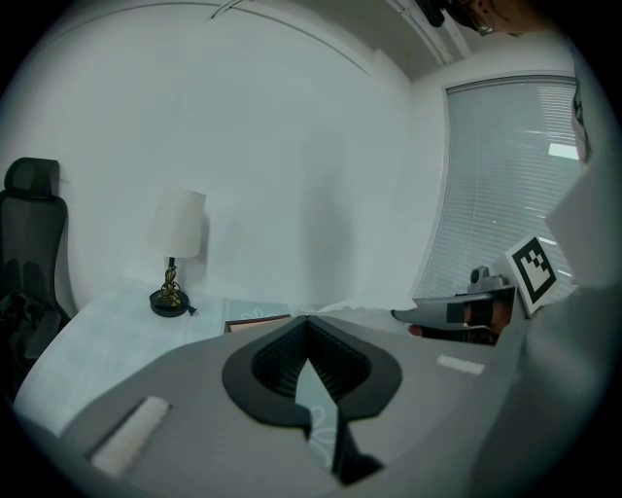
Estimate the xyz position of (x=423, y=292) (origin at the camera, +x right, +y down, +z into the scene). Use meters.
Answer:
(0.539, 0.209, 0.579)

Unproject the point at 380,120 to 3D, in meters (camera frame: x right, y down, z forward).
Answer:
(0.410, -0.742, 0.637)

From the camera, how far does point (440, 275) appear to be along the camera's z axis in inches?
20.64

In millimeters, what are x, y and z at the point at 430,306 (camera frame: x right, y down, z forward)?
(119, 58, 115)

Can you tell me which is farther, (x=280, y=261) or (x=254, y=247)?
(x=280, y=261)

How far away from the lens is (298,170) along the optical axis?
1.791ft

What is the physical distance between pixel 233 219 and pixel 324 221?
0.377 m

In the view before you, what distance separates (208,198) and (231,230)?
0.138 meters

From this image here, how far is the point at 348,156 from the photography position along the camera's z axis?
0.619 m

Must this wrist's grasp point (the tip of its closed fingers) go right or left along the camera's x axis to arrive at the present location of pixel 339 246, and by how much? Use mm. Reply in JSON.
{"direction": "right", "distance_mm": 143}

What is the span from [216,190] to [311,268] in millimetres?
513

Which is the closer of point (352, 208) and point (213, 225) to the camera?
point (213, 225)

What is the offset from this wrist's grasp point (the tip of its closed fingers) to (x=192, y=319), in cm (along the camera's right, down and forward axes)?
(-38.0, 17.4, 25.8)

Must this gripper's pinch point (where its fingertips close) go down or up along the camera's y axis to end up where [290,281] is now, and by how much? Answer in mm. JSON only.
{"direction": "down", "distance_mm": 99}

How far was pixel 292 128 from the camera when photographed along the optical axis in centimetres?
48.5

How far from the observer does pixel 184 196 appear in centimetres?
28.6

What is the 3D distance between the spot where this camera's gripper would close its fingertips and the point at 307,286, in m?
0.612

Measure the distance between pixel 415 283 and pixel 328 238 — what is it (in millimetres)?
481

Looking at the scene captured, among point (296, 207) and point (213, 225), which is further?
point (296, 207)

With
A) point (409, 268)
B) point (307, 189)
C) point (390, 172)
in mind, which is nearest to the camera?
point (307, 189)

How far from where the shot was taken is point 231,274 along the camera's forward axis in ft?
1.760

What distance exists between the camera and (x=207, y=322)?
386 millimetres

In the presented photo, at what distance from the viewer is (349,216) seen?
70.6cm

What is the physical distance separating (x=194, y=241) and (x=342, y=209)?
60.5cm

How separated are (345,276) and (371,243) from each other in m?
0.252

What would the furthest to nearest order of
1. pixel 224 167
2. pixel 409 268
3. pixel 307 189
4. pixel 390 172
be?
pixel 390 172 > pixel 409 268 > pixel 307 189 > pixel 224 167

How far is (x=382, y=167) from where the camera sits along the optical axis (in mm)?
722
